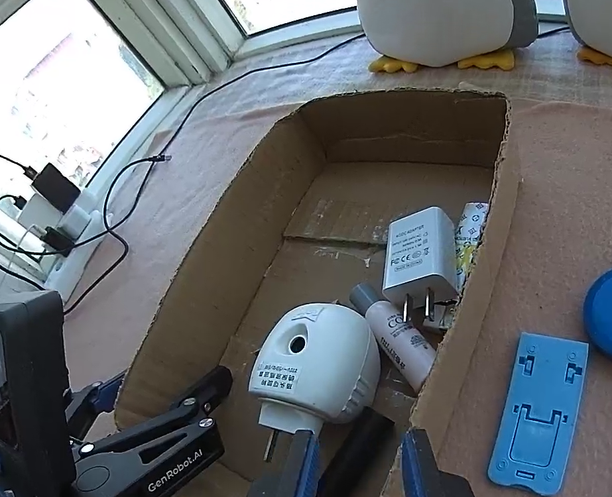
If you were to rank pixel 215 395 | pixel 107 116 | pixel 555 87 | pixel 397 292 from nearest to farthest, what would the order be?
pixel 397 292, pixel 215 395, pixel 555 87, pixel 107 116

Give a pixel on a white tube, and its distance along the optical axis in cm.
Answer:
(401, 340), 19.0 cm

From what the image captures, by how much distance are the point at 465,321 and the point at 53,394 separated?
0.170 m

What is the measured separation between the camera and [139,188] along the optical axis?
1.706 ft

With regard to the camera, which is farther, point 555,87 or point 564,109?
point 555,87

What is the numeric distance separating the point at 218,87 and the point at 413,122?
0.388m

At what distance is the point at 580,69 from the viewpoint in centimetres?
29.0

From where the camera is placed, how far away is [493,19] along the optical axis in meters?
0.305

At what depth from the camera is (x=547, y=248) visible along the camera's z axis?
0.679 ft

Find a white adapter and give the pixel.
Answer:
(421, 258)

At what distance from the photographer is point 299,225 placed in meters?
0.301

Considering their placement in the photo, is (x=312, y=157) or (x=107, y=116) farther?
(x=107, y=116)

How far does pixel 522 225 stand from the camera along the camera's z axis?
0.224 metres

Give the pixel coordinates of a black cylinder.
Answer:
(358, 460)

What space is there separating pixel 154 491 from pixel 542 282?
221 mm

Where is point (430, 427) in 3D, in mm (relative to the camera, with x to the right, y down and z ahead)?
(48, 69, 143)

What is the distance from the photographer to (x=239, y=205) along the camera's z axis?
0.914ft

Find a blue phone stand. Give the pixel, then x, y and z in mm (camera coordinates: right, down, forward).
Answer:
[540, 413], at (108, 73, 154)

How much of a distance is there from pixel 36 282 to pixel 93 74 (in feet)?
1.081

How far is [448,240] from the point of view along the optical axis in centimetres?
20.5

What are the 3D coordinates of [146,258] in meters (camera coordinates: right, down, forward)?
(-0.166, 0.005, 0.403)

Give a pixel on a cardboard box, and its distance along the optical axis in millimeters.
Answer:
(199, 287), 256 millimeters
